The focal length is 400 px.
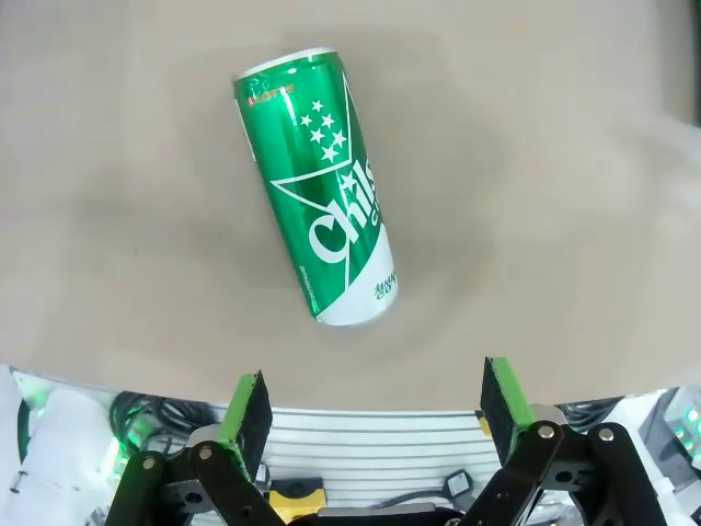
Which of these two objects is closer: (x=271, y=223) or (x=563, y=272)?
(x=271, y=223)

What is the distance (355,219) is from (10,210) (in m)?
0.242

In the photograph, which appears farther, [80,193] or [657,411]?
[657,411]

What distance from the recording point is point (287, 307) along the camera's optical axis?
25.0 centimetres

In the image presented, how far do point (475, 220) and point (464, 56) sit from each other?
0.319 ft

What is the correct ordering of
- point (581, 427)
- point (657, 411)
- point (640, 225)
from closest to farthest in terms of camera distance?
point (640, 225)
point (581, 427)
point (657, 411)

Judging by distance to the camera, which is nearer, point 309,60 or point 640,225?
point 309,60

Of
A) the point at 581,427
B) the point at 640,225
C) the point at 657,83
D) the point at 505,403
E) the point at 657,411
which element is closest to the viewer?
the point at 505,403

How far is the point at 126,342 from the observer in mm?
255

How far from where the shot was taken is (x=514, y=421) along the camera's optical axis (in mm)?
100

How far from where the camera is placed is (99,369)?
0.265 meters

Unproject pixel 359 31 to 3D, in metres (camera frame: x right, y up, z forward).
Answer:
(0.004, 0.122, 0.179)

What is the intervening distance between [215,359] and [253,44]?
0.674 ft

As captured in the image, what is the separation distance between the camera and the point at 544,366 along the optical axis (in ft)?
0.962

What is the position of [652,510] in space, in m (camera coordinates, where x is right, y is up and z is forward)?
(0.070, -0.056, 0.060)

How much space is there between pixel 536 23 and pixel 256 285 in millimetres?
230

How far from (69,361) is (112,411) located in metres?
0.212

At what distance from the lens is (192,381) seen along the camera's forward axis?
274mm

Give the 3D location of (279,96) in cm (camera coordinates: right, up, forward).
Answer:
(-2.9, 6.9, 14.7)

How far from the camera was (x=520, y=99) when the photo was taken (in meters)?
0.199

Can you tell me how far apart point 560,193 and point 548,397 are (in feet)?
0.616

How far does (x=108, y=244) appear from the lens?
0.724ft

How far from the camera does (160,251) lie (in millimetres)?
226
